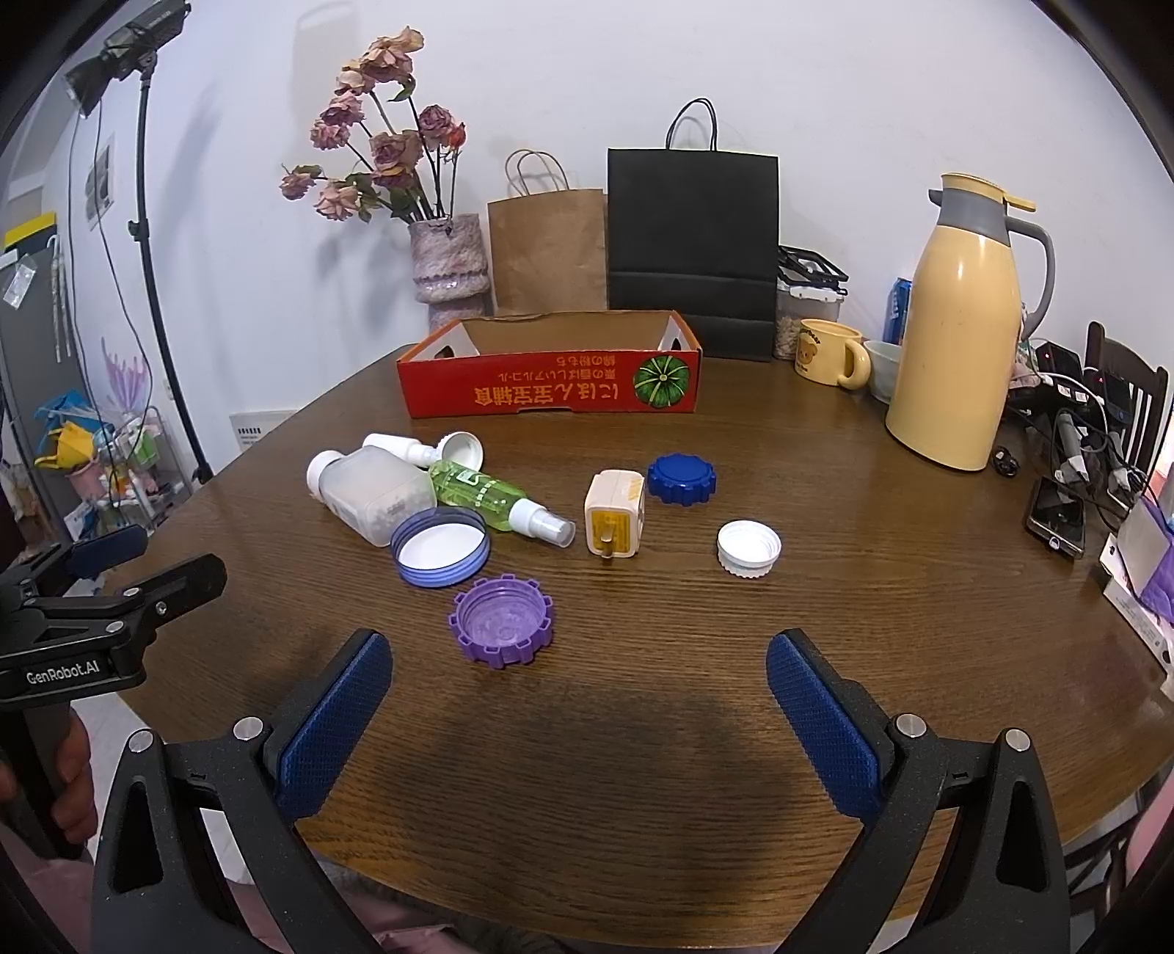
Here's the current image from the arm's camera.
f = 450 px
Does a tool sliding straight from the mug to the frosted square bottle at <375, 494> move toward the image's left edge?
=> yes
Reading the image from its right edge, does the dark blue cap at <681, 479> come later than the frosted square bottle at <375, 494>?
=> no
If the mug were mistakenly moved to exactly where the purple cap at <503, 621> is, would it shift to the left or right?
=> left
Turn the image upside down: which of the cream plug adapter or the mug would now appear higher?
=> the cream plug adapter
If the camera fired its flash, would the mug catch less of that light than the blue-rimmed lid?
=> yes
